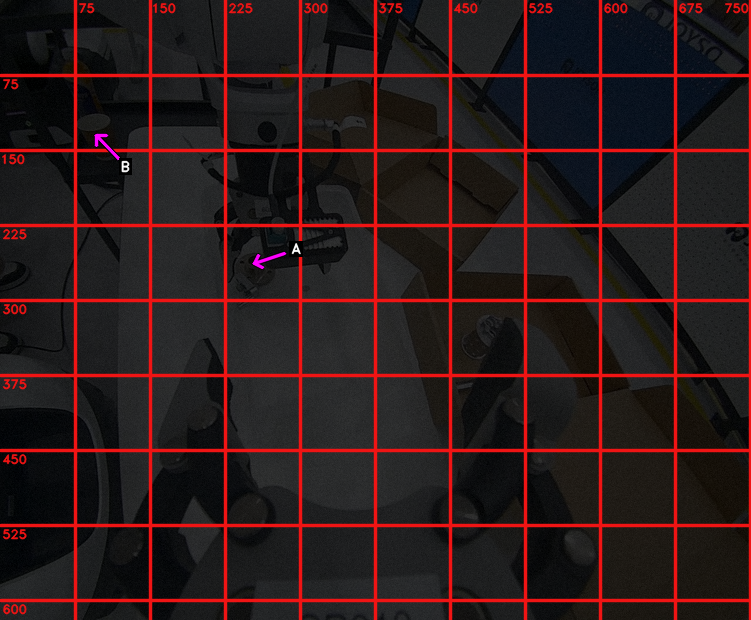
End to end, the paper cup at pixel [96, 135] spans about 121 millimeters.
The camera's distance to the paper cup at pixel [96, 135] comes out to 652 millimeters.
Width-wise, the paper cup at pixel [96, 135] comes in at 73 millimeters.
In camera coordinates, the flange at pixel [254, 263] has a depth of 407 millimeters.
